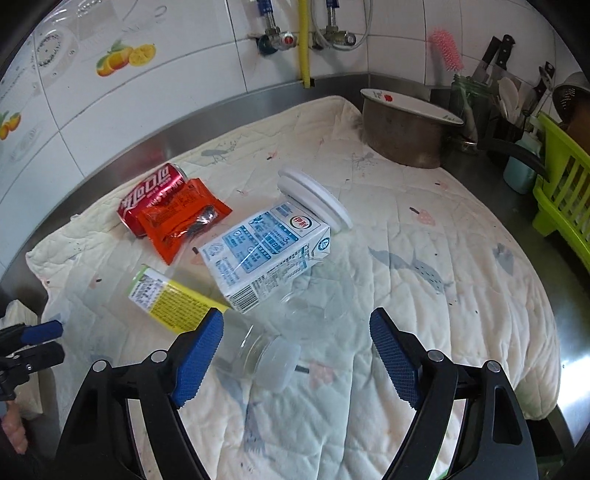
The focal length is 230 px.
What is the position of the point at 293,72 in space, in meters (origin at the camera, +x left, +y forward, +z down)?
(0.002, 0.344, -0.351)

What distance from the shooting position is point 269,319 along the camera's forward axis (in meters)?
0.193

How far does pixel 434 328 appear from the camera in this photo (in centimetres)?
16.3

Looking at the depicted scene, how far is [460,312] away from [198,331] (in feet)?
0.698

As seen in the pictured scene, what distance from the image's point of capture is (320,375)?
6.21 inches

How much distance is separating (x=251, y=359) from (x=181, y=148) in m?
0.340

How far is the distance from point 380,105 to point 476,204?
0.676 ft

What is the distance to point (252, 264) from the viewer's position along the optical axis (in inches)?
7.14

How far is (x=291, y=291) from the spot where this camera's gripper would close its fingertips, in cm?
7.9

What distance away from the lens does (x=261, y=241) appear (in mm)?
196

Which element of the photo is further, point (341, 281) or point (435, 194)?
point (435, 194)

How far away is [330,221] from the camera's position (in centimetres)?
19.6

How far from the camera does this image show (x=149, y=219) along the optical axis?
243 millimetres

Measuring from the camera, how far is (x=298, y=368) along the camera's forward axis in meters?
0.163

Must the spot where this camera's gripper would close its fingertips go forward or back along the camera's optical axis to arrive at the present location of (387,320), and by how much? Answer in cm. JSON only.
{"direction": "back", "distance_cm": 2.5}

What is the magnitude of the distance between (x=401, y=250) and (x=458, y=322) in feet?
0.314

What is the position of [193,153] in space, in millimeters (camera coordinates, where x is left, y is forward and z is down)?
(169, 328, -165)

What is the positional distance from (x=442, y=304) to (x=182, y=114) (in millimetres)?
446

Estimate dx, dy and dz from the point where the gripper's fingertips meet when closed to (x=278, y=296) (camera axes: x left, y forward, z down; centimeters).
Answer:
(1.5, 7.8, 0.5)

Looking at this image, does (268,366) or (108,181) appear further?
(108,181)

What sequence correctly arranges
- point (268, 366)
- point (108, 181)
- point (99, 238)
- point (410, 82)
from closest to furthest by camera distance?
point (268, 366)
point (108, 181)
point (99, 238)
point (410, 82)

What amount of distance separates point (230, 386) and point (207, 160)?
34.0cm

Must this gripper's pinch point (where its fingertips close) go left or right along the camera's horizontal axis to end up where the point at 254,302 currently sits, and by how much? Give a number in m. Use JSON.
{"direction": "left", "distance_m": 0.036}

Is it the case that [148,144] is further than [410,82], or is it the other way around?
[410,82]

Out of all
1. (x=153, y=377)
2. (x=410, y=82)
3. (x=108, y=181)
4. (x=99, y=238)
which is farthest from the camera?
(x=410, y=82)

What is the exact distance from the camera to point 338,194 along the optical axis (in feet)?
0.937

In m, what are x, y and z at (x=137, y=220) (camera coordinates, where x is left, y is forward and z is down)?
(0.210, 0.250, -0.042)
